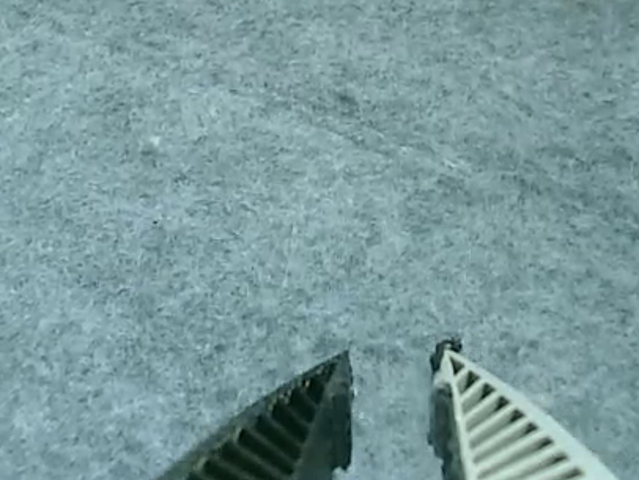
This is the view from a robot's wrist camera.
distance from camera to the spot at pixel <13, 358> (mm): 194
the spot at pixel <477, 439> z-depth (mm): 104
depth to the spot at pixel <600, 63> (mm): 220
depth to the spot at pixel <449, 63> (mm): 227
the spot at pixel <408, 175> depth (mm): 207
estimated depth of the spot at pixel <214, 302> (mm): 195
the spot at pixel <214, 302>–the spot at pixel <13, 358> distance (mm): 53
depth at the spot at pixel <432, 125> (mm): 215
